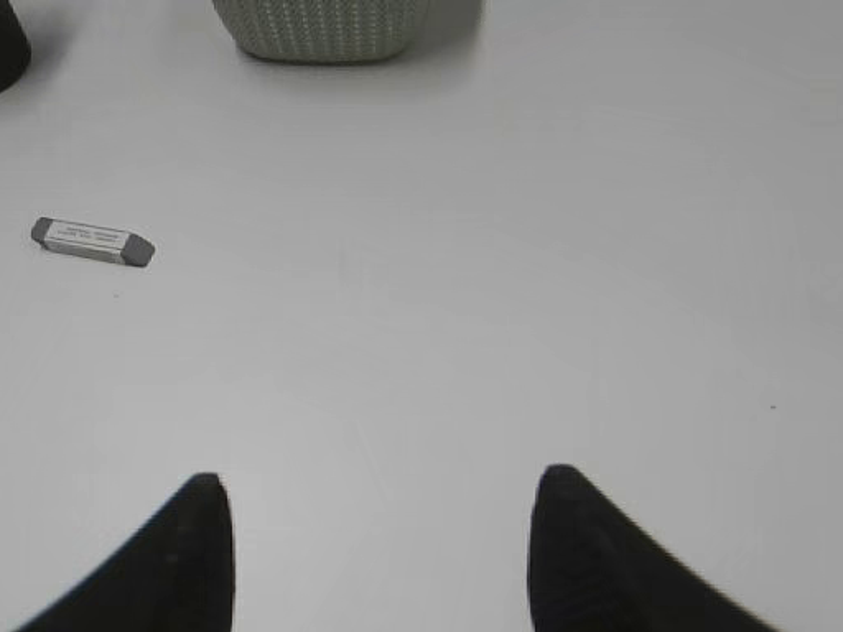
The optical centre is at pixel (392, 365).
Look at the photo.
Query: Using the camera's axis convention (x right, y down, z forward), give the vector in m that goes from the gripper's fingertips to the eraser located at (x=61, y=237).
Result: (-0.178, -0.095, 0.321)
